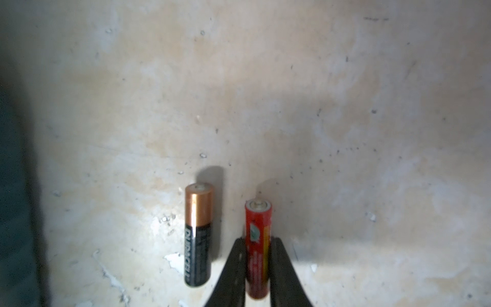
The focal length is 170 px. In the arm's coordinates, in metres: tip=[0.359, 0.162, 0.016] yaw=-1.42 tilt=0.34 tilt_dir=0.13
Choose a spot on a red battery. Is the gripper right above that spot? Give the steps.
Red battery: at (258, 207)
Spot straight below the gripper: (258, 250)
Error right in the image: about -0.001 m
Error up in the image: about 0.027 m
Image right, in the arm's axes = (cos(yaw), sin(yaw)) = (cos(-1.42), sin(-1.42)) = (0.150, -0.989)
Image up, in the arm's axes = (-sin(yaw), cos(yaw)) = (0.989, 0.150)
Move = error right * image right + error up * image up = -0.001 * (0.150, -0.989) + 0.027 * (0.989, 0.150) = (0.027, 0.005) m
Target = tip + move = (0.359, 0.162) + (0.027, 0.005) = (0.386, 0.167) m
Length of the move = sqrt(0.027^2 + 0.005^2) = 0.027 m
Lined up (within 0.02 m)? 0.027 >= 0.02, so no
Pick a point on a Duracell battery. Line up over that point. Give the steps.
Duracell battery: at (200, 191)
Spot straight below the gripper: (258, 250)
Error right in the image: about -0.028 m
Error up in the image: about 0.035 m
Image right, in the arm's axes = (cos(yaw), sin(yaw)) = (cos(-1.42), sin(-1.42)) = (0.150, -0.989)
Image up, in the arm's axes = (-sin(yaw), cos(yaw)) = (0.989, 0.150)
Move = error right * image right + error up * image up = -0.028 * (0.150, -0.989) + 0.035 * (0.989, 0.150) = (0.030, 0.033) m
Target = tip + move = (0.359, 0.162) + (0.030, 0.033) = (0.389, 0.195) m
Length of the move = sqrt(0.030^2 + 0.033^2) = 0.045 m
Already lined up (within 0.02 m)? 0.045 >= 0.02, so no
